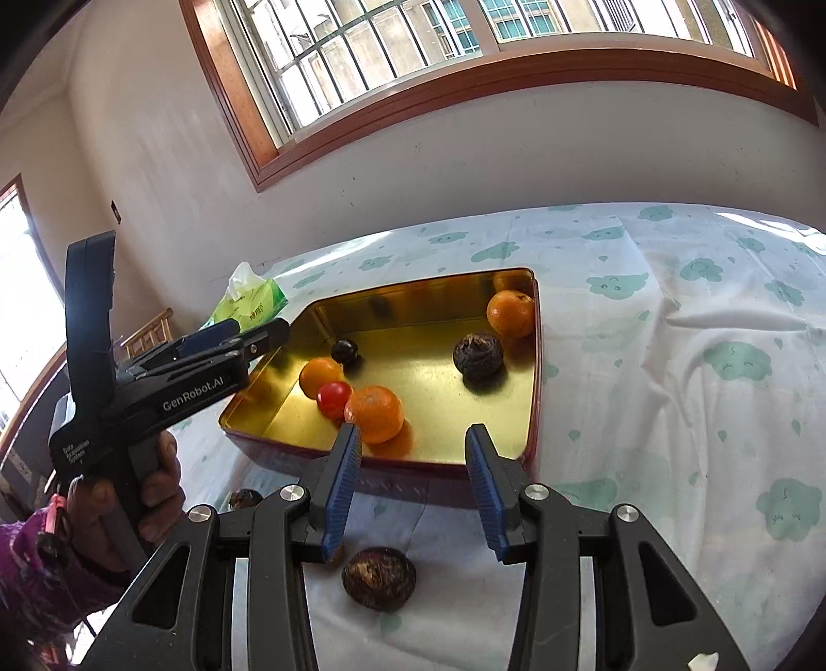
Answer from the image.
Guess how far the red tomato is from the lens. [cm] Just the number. 24.0
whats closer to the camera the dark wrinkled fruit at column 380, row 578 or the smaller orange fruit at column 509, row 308 dark wrinkled fruit
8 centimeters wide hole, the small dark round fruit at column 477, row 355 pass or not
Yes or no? Yes.
